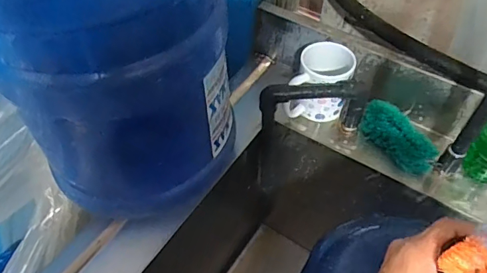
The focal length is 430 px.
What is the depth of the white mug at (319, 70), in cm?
66.2
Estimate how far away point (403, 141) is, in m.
0.617
